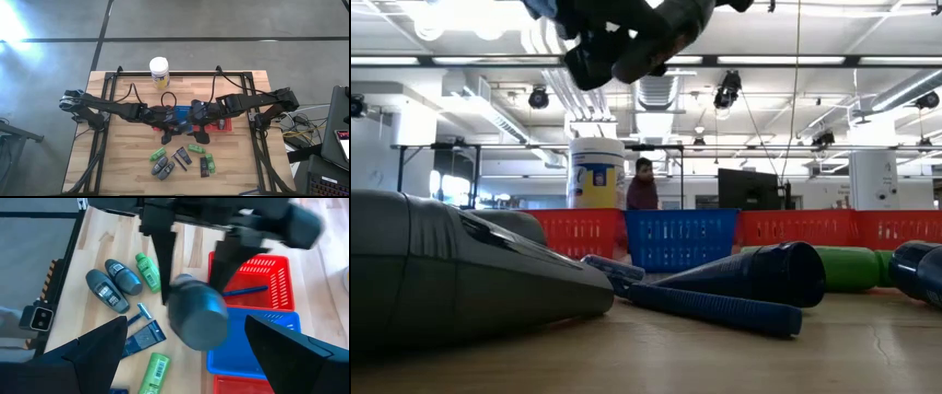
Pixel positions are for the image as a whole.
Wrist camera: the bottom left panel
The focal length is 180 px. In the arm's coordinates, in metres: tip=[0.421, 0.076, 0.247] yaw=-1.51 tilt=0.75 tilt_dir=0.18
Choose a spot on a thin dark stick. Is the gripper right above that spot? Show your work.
Thin dark stick: pixel (253, 291)
Spot straight below the gripper: (190, 325)
Offset right in the image ~ 0.131 m
Offset up in the image ~ 0.123 m
Image right, in the arm's axes = (cos(yaw), sin(yaw)) = (cos(-1.51), sin(-1.51)) = (0.061, -0.998)
Image up, in the arm's axes = (-sin(yaw), cos(yaw)) = (0.998, 0.061)
Move = offset right * image right + offset up * image up = 0.131 * (0.061, -0.998) + 0.123 * (0.998, 0.061) = (0.131, -0.123) m
New position = tip + move = (0.421, 0.076) + (0.131, -0.123) = (0.552, -0.047) m
Distance to move = sqrt(0.131**2 + (-0.123)**2) = 0.180 m
Lined up (within 0.02 m)? 0.180 >= 0.02, so no
